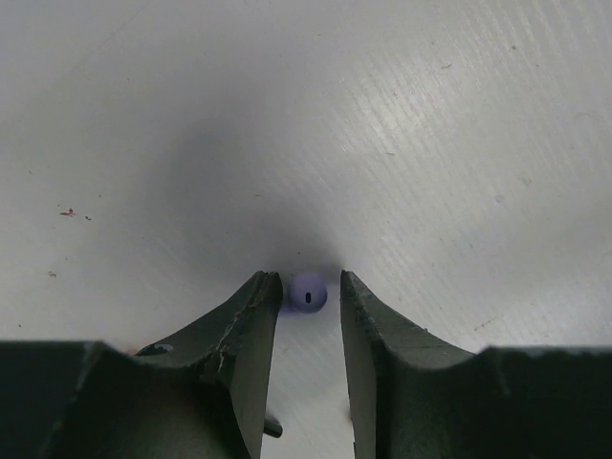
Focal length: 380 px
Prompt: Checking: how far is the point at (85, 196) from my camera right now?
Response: 5.5in.

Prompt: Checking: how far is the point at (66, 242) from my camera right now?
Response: 5.7in.

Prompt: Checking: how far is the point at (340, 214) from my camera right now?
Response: 5.7in.

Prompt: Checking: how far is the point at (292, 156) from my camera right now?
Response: 5.4in.

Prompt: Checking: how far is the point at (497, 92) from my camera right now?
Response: 5.2in.

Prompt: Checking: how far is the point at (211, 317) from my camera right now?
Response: 3.7in.

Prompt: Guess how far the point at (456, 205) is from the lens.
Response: 5.7in.

